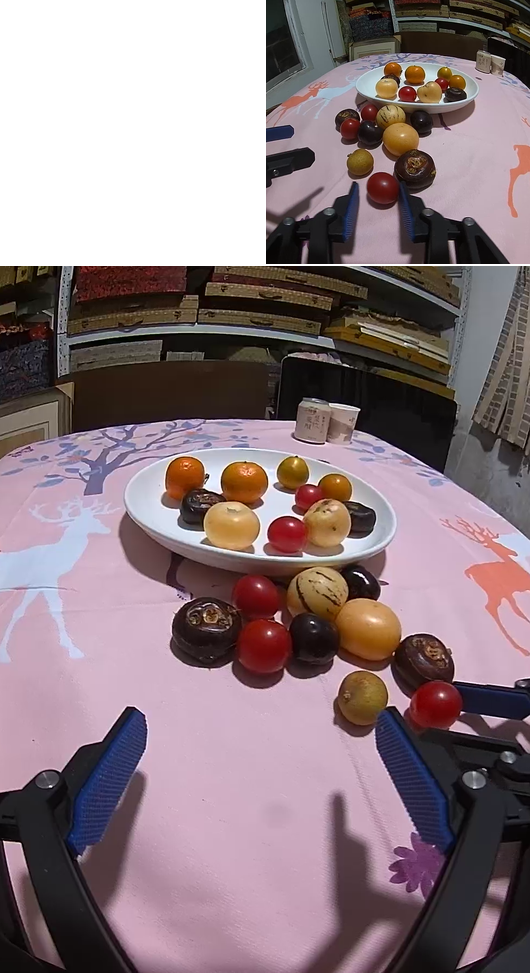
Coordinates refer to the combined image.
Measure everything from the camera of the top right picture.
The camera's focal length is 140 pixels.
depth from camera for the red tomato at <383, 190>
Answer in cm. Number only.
11.2
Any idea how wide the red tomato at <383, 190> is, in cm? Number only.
2.8
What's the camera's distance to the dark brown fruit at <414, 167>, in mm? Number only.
127
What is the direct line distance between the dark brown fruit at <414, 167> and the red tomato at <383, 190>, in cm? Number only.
3.7
